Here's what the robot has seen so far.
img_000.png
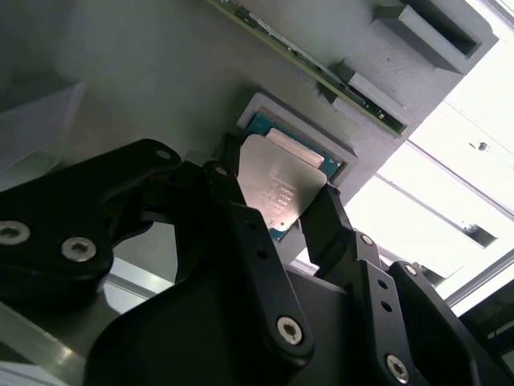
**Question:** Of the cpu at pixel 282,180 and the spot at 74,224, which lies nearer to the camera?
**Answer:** The spot at 74,224

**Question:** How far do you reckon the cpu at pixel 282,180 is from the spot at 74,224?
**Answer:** 3.7 in

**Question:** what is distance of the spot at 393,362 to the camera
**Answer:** 2.6 in

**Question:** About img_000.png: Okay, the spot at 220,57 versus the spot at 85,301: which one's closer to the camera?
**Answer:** The spot at 85,301

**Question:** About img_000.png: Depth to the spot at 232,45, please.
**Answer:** 5.4 in

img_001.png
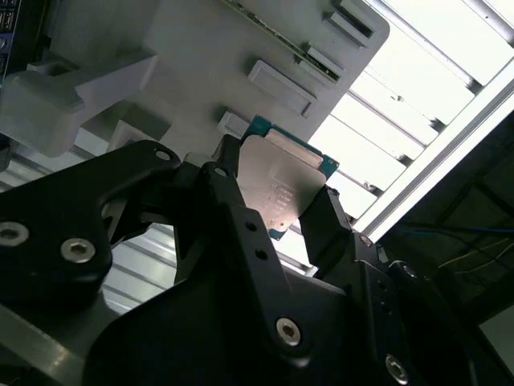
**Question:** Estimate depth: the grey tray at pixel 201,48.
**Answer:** 9.7 in

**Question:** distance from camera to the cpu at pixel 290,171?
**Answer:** 5.6 in

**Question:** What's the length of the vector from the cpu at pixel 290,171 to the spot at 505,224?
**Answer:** 59.6 in

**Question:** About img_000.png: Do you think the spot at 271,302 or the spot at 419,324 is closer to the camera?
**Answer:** The spot at 271,302

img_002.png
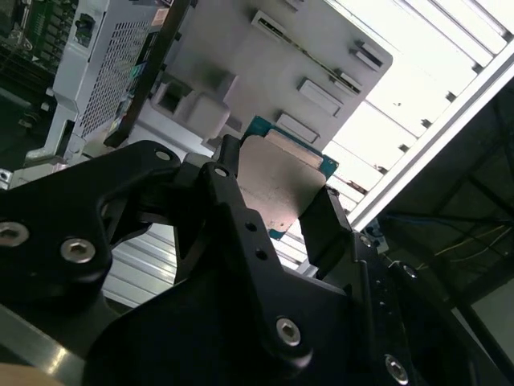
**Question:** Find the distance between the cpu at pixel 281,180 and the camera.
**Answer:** 5.7 in

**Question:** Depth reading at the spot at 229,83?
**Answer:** 14.7 in

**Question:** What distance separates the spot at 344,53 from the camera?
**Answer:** 14.0 in

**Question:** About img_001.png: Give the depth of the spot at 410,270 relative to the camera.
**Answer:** 4.4 in

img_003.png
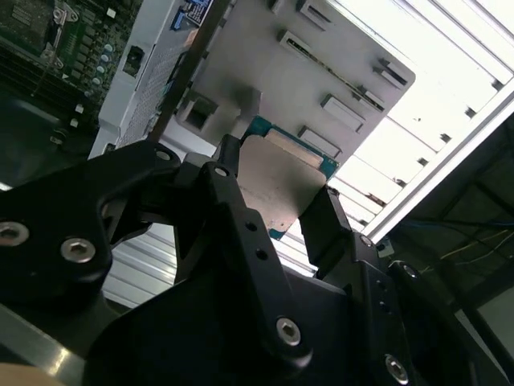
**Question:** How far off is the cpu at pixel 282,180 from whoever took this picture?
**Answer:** 5.7 in

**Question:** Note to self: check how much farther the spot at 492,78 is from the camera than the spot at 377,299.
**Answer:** 11.3 in

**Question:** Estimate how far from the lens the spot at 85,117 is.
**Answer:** 15.0 in

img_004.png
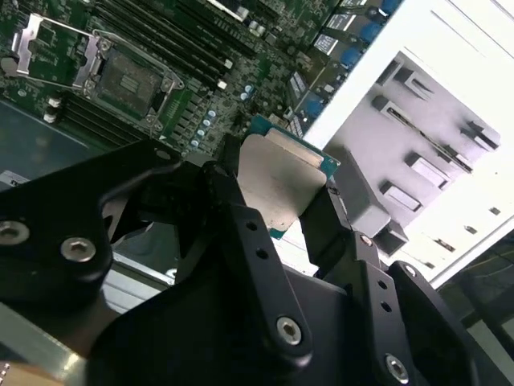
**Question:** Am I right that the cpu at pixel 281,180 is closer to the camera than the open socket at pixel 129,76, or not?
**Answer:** Yes

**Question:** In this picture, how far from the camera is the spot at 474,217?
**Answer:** 17.5 in

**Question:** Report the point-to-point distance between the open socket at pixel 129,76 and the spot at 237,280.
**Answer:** 13.1 in

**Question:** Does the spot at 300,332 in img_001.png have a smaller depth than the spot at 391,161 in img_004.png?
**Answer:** Yes

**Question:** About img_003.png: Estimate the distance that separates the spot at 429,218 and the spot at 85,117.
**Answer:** 53.9 in

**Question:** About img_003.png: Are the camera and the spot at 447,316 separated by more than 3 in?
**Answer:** Yes

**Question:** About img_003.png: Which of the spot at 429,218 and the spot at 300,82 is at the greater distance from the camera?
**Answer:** The spot at 429,218

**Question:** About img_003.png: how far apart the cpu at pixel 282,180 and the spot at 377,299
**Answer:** 2.8 in

